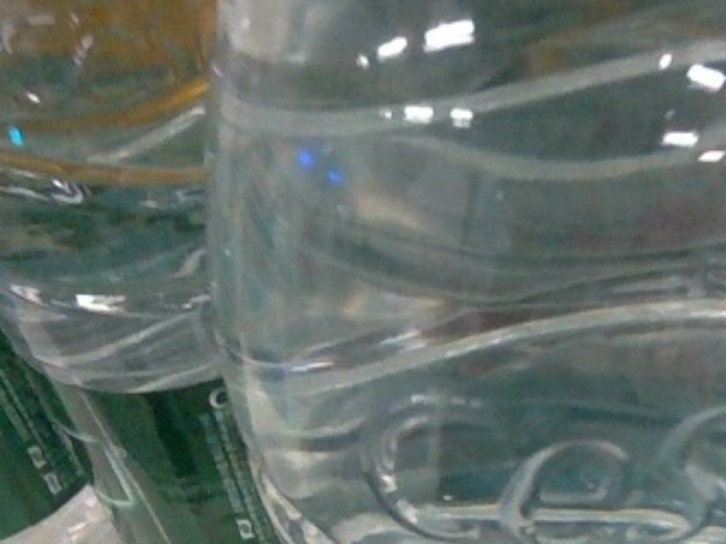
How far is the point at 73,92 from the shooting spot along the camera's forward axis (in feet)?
0.396

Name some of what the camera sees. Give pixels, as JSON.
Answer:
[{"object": "water bottle", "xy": [560, 400]}]

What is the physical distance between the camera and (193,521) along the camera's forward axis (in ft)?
0.518

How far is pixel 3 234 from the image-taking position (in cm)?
13.3

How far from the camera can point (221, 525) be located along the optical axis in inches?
6.27

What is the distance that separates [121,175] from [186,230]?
0.011 metres

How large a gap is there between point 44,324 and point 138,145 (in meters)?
0.035

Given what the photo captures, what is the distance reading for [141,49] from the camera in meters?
0.119

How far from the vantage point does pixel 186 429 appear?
144 mm

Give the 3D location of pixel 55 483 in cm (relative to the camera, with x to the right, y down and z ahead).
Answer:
(-6.4, 4.5, 18.9)

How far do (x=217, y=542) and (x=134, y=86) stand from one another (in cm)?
8.6

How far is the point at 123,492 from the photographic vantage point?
6.21 inches

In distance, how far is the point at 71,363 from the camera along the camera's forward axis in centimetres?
14.0

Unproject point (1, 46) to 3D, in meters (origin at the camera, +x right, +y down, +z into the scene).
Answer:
(-0.045, -0.028, 0.121)
